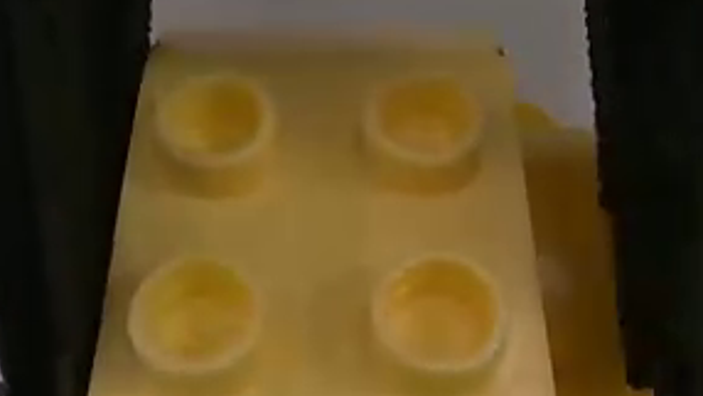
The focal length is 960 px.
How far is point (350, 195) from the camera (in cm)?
7.3
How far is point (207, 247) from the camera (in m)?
0.071
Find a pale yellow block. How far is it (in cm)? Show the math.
Pixel: (274, 188)
Opposite edges: (114, 252), (534, 252)
Apparent size = 534 - 114 = 420 px
Actual size ~ 3.1 cm
Depth = focal length * actual size / apparent size = 960 * 3.1 / 420 = 7.1 cm
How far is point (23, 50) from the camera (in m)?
0.060
